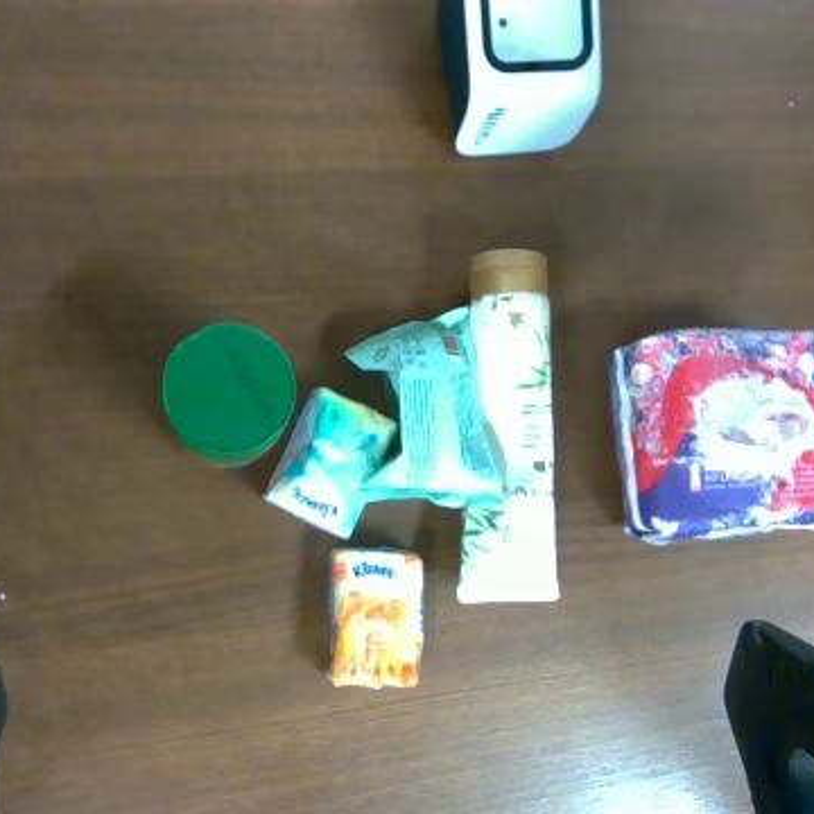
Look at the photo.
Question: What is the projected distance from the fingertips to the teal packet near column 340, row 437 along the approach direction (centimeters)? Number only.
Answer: 30

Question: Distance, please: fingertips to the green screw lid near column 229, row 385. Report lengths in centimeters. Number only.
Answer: 28

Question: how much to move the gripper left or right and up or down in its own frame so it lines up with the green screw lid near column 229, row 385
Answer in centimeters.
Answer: left by 7 and down by 8

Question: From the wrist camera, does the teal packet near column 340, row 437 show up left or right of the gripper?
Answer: left

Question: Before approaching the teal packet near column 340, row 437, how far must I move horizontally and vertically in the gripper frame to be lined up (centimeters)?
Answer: left by 2 and down by 13

